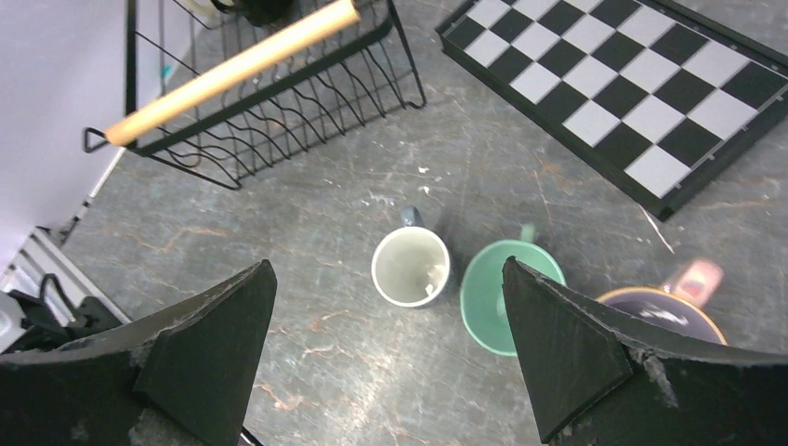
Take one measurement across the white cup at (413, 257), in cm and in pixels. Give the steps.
Actual size ≈ 6.9 cm
Endpoints: (377, 288), (439, 237)
Apparent size = √((439 − 377)² + (288 − 237)²) = 80 px
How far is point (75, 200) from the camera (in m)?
0.711
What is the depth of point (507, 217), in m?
0.413
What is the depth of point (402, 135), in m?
0.484
